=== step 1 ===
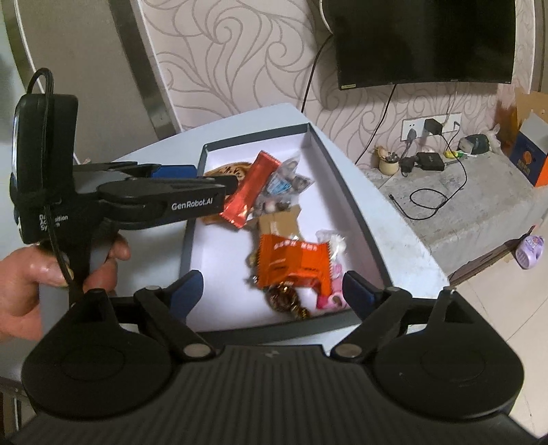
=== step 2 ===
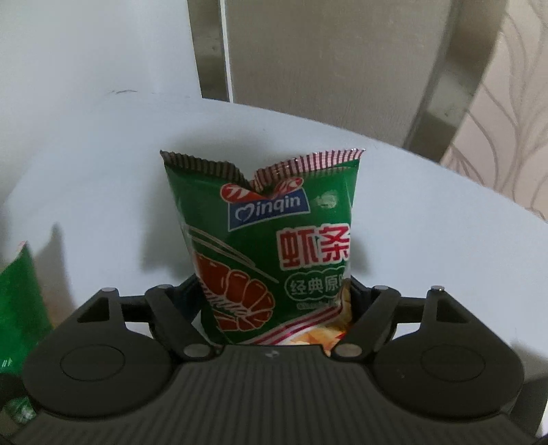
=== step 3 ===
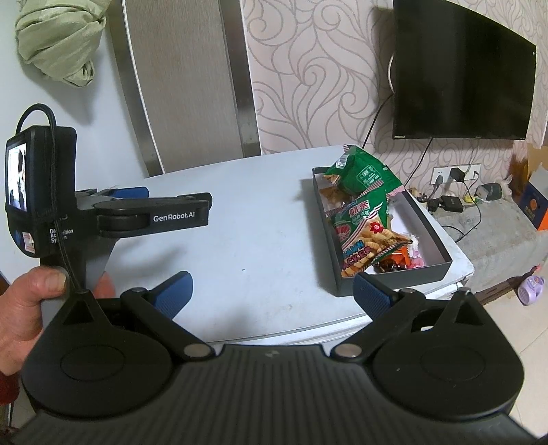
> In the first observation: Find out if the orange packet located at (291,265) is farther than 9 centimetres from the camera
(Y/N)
Y
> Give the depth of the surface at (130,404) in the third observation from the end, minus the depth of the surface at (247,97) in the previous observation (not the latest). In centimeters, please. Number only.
-34
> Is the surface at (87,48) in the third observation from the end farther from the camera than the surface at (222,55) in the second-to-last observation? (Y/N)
Y
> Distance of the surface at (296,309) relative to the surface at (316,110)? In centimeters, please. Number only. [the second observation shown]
31
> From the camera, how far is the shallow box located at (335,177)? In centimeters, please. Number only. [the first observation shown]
31
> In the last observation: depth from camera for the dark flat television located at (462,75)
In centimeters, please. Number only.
64
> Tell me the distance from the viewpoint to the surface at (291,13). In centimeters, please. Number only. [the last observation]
60
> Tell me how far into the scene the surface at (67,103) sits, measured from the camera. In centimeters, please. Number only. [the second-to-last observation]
32
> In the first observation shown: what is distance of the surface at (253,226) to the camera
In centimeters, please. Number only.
30
